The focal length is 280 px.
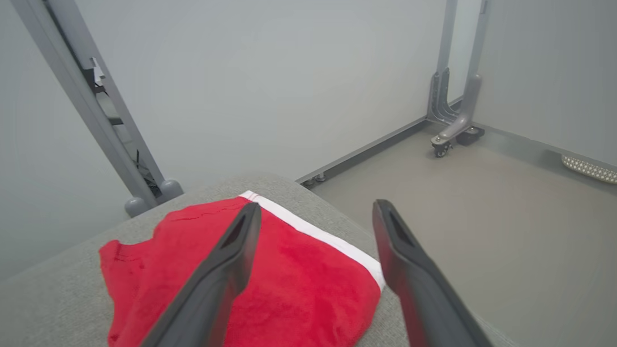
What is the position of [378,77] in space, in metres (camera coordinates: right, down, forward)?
(0.191, -0.261, 0.768)

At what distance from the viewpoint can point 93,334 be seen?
19.8cm

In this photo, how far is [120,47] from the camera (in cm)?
46.8

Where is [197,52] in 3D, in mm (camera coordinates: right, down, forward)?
(-205, -223, 530)

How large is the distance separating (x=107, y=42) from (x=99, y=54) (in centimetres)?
2.4

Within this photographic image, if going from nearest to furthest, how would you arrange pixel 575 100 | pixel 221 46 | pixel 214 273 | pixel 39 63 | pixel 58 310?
pixel 214 273, pixel 58 310, pixel 39 63, pixel 221 46, pixel 575 100

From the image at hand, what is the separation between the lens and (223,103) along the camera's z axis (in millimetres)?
598

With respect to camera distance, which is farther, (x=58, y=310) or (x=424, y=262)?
(x=58, y=310)

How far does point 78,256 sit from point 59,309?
0.214ft

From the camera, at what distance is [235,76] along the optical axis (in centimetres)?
58.5

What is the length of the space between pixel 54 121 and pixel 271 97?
0.39m

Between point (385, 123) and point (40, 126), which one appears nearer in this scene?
point (40, 126)

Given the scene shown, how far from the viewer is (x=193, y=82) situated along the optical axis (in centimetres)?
54.9

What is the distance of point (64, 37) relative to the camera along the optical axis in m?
0.42

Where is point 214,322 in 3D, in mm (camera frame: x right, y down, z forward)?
(-22, 35, 65)

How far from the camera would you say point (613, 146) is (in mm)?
648

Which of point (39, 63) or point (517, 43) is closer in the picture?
point (39, 63)

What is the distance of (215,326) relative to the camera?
66 millimetres

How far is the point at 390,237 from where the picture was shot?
0.278ft

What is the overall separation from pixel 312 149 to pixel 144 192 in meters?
0.42

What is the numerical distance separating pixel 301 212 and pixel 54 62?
0.45 m

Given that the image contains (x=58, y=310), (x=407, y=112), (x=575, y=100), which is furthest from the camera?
(x=407, y=112)

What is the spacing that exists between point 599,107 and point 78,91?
109.1 centimetres
